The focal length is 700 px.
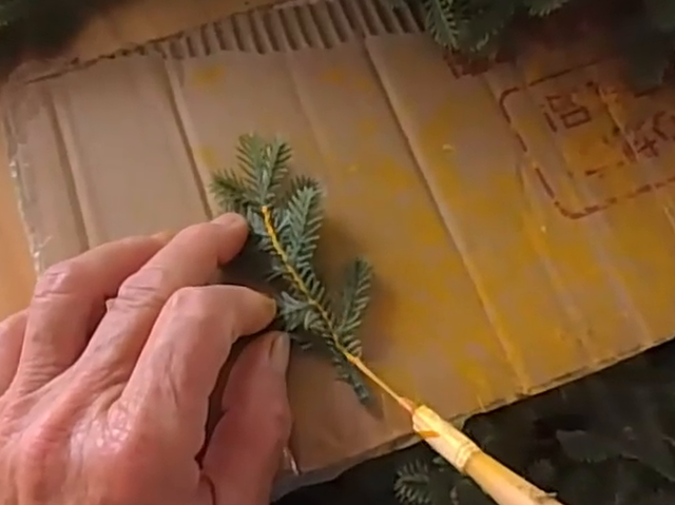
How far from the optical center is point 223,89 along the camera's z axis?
26.2 cm

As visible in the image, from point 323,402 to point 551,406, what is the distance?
0.131 m

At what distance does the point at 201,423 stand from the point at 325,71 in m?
0.144

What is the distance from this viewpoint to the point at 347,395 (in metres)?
0.230

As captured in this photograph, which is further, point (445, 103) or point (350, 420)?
point (445, 103)

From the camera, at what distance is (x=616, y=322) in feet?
0.786

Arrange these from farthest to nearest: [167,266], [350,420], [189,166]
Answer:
1. [189,166]
2. [350,420]
3. [167,266]

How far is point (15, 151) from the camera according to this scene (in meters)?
0.255

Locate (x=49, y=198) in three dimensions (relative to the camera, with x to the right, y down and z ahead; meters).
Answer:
(-0.105, -0.019, 0.249)

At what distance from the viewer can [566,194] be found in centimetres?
25.4

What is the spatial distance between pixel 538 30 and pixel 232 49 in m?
0.119

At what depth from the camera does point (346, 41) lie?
27.0cm

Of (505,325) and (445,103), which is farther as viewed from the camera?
(445,103)

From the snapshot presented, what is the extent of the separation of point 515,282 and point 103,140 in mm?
156

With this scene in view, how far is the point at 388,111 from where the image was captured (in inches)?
10.26

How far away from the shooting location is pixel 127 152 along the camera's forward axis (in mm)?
253

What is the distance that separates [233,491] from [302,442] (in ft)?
0.113

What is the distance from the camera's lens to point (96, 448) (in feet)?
0.552

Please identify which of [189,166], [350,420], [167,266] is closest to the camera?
[167,266]

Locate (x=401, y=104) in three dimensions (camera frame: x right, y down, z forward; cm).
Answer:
(2.4, -5.5, 26.2)

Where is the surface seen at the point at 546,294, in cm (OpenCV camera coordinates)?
(7.0, 1.4, 24.2)

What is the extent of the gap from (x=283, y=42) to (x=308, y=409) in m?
0.138

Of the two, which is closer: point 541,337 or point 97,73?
point 541,337
